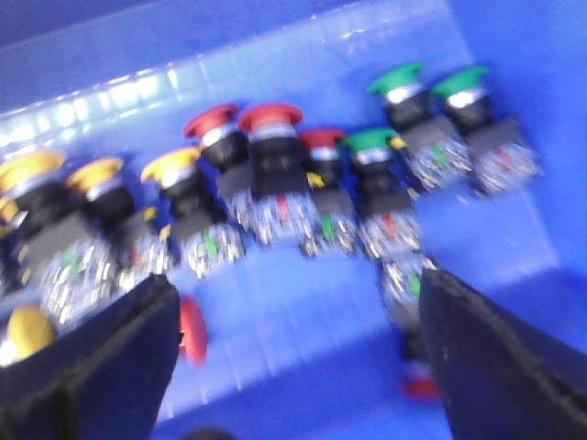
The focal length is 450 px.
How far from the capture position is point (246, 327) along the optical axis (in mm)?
284

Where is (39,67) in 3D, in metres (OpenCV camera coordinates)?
(-0.165, -0.086, 0.293)

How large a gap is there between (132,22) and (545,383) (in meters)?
0.310

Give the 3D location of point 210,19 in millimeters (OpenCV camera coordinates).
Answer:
(-56, -121, 304)

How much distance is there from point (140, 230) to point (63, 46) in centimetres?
13.9

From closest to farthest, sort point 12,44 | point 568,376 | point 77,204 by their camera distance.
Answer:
point 568,376 < point 77,204 < point 12,44

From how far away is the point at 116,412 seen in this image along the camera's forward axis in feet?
0.264

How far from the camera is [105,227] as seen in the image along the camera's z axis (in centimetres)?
25.9

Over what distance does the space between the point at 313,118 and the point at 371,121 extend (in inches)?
1.52

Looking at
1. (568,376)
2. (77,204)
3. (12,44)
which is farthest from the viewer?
(12,44)

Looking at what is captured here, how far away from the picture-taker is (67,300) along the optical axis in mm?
229

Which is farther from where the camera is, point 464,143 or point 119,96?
point 119,96

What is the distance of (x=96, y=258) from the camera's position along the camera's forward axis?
23.1cm

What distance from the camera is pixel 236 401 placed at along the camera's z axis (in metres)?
0.278

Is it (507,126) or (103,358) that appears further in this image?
(507,126)

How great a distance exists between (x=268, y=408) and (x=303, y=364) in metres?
0.033

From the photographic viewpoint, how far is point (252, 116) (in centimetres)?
25.0

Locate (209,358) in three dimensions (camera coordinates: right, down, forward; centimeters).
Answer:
(-5.2, 9.9, 28.0)

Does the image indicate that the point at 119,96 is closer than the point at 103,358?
No

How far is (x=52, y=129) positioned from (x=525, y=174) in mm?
295

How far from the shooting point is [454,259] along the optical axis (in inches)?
11.51

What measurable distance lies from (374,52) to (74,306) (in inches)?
9.45

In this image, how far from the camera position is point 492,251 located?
0.295 metres
